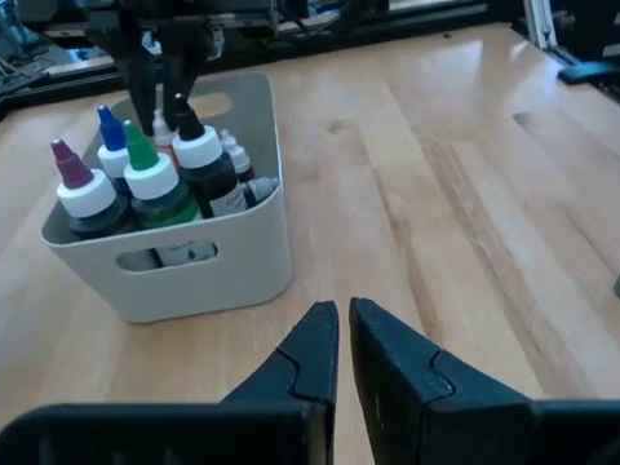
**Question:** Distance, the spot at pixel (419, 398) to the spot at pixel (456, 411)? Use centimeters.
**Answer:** 1.0 cm

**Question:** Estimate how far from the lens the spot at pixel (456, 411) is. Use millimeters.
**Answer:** 52 mm

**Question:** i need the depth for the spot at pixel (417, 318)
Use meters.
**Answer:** 0.253 m

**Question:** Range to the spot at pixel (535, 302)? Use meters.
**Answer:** 0.249 m

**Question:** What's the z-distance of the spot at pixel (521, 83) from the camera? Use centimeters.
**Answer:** 45.1 cm

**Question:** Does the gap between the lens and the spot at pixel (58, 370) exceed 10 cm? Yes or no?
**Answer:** yes

